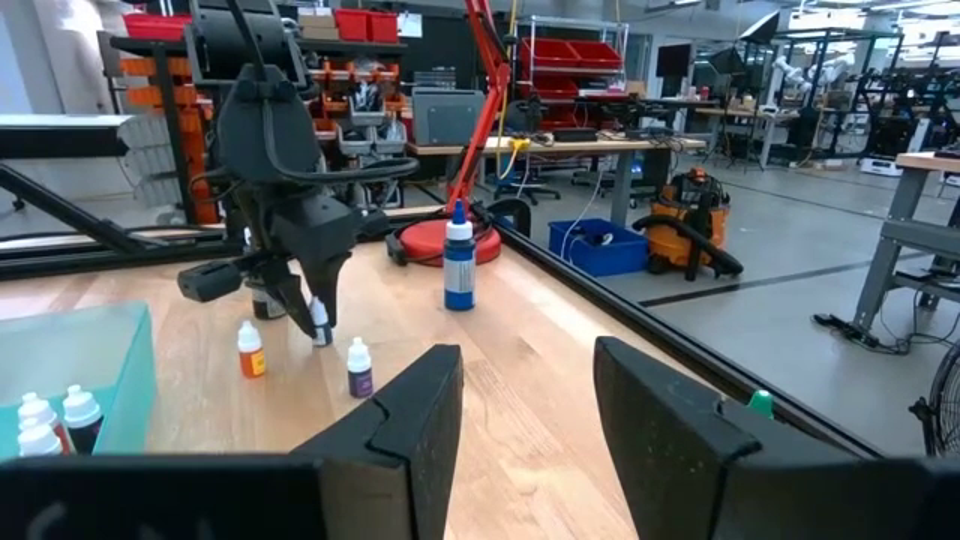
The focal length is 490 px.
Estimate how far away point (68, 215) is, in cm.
58.8
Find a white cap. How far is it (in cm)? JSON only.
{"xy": [81, 410], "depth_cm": 30.7}
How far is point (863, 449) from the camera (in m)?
0.327
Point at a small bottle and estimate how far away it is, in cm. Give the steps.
Pixel: (248, 336)
Edges: (246, 321), (255, 377)
Size in pixels = sqrt((255 - 246)^2 + (377 - 321)^2) = 57 px
Physical size: about 4.9 cm
Distance from the camera = focal length * physical size / size in pixels = 490 * 4.9 / 57 = 42.1 cm
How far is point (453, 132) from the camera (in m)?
2.376
